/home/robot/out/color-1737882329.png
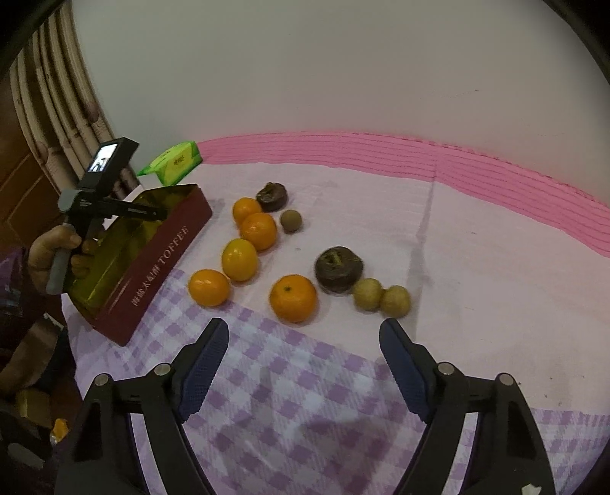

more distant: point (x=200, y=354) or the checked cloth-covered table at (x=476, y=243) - the checked cloth-covered table at (x=476, y=243)
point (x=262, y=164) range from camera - 15.8 inches
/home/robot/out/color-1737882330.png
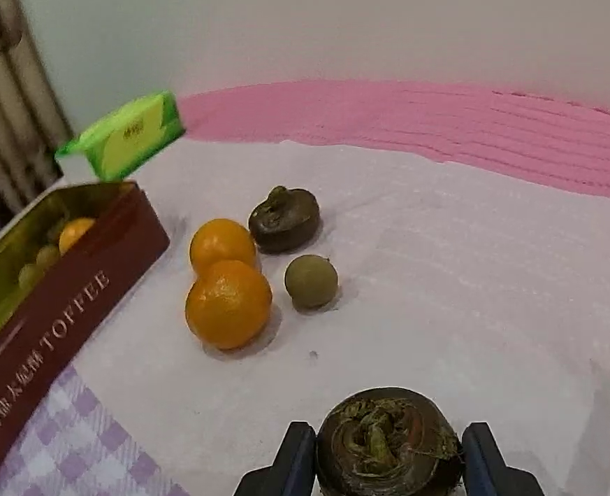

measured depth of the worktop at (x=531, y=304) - 6.5 inches
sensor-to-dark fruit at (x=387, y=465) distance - 3.7 inches
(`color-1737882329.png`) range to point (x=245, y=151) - 18.4 inches
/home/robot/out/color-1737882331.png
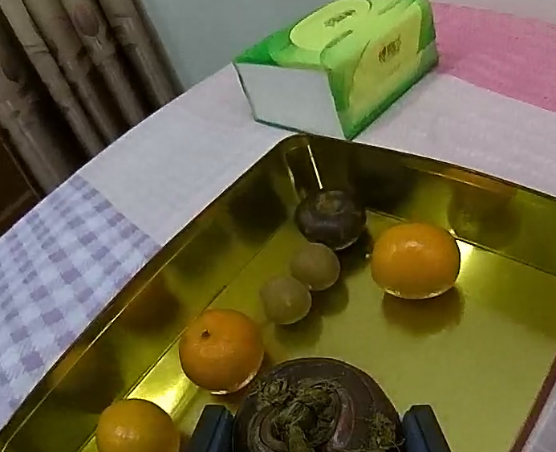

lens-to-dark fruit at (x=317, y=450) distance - 3.9 inches
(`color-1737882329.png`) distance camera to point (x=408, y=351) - 3.1 inches
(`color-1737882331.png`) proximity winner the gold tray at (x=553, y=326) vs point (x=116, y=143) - the gold tray at (x=553, y=326)
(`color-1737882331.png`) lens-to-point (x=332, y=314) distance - 9.2 inches
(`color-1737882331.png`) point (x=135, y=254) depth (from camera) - 12.4 inches
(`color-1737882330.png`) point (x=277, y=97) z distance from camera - 19.7 inches
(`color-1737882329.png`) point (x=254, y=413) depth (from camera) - 5.9 inches
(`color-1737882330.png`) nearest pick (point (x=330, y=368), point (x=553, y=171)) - point (x=330, y=368)
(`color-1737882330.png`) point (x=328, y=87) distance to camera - 18.8 inches
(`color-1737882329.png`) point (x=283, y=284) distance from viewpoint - 7.5 inches
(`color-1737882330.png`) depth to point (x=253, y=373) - 7.2 inches
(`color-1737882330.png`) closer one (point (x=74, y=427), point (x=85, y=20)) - point (x=74, y=427)
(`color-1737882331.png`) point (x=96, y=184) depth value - 16.2 inches
